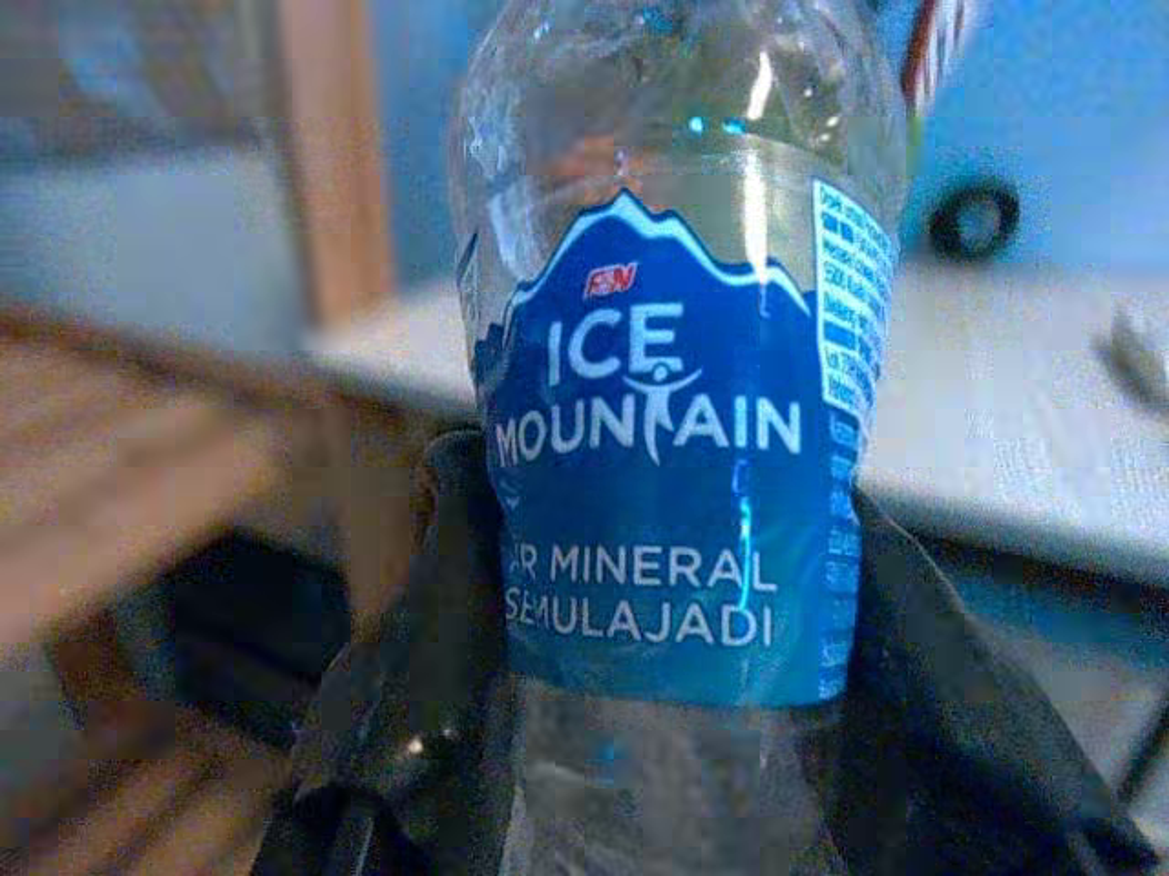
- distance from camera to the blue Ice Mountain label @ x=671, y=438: 58 mm.
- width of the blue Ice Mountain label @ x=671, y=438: 33 mm.
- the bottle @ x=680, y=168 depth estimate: 63 mm.
